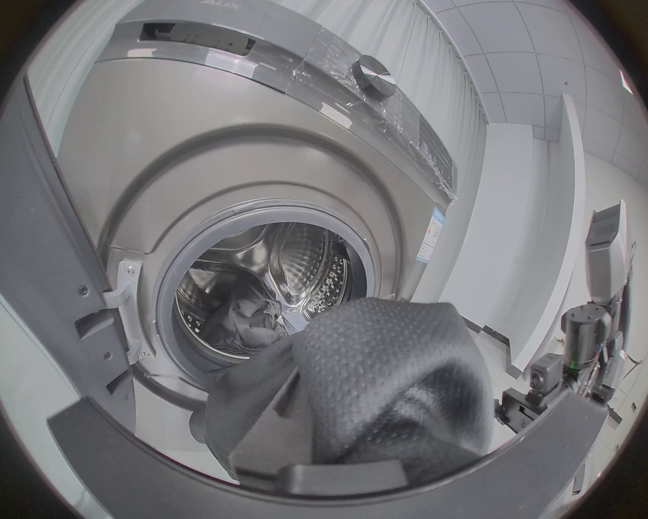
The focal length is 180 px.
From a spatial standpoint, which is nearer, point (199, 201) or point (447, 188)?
point (199, 201)

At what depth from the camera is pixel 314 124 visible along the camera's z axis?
145 mm

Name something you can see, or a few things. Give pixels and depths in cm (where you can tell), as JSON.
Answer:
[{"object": "drum", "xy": [257, 291], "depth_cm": 49.3}, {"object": "garment", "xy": [393, 377]}]

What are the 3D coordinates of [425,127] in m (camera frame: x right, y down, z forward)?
(0.168, -0.218, 0.221)

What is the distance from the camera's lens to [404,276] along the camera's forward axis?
1.069 ft

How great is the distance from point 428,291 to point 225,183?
6.889 feet

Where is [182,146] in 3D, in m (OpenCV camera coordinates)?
(-0.117, -0.092, 0.104)

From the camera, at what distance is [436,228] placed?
0.33 metres

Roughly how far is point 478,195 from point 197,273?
287.3 centimetres

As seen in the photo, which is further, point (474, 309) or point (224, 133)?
point (474, 309)

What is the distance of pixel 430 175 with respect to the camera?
0.825 feet

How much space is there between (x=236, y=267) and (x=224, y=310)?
119 millimetres

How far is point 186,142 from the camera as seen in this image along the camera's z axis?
0.340 ft

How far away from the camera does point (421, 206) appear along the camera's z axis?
0.27 metres

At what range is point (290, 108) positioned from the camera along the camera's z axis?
129 millimetres

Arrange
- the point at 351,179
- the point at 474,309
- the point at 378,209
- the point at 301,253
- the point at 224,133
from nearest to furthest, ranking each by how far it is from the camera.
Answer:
the point at 224,133, the point at 351,179, the point at 378,209, the point at 301,253, the point at 474,309

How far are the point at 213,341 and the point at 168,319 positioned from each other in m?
0.22

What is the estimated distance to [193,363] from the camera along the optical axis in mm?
187
